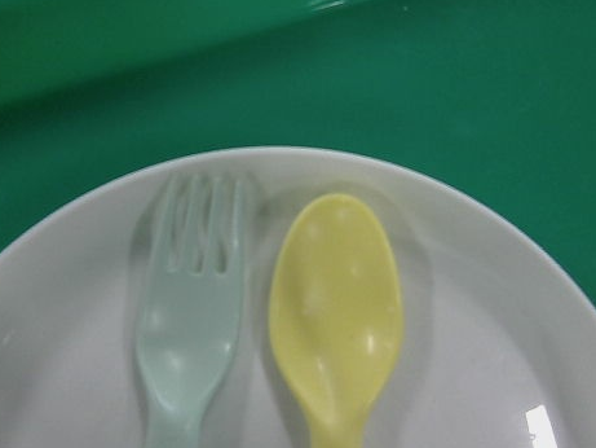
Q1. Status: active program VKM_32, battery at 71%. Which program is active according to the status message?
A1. The active program is VKM_32.

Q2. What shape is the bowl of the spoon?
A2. The bowl of the spoon is a long oval.

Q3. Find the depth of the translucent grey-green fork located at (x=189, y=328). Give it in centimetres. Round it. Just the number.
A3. 15

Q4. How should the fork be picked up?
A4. Grip it gently by the handle and keep clear of the tines.

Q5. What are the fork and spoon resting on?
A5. A white plate.

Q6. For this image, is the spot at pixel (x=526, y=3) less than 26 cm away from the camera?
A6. Yep.

